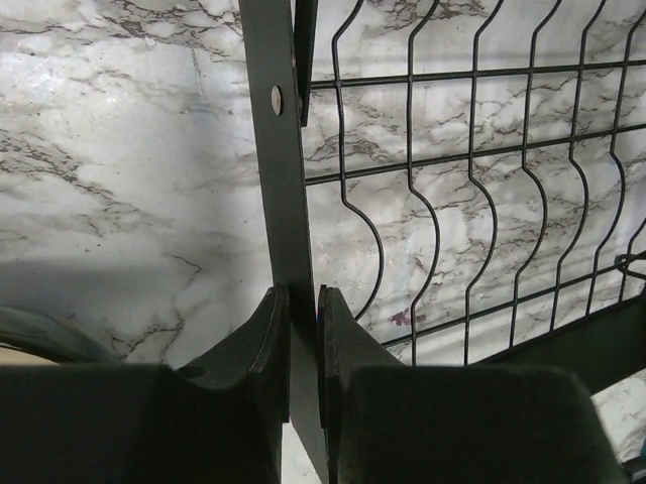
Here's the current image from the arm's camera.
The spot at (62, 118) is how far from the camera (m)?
0.145 metres

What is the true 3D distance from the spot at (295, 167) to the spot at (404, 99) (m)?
0.105 metres

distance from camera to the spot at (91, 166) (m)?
0.153 metres

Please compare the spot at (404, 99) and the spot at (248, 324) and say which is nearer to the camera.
the spot at (248, 324)

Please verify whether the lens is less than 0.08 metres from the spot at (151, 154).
no

